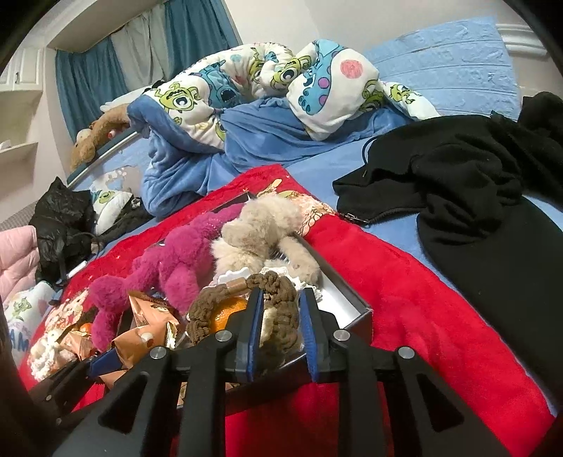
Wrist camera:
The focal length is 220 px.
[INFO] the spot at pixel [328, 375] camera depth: 6.3 centimeters
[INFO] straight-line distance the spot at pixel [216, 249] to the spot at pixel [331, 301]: 10.5 centimeters
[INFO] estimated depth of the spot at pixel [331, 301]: 14.4 centimeters
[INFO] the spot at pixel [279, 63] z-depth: 72.9 centimeters
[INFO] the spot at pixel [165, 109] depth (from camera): 58.3 centimeters
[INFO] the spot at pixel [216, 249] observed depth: 18.4 centimeters
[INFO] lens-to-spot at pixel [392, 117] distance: 59.7 centimeters
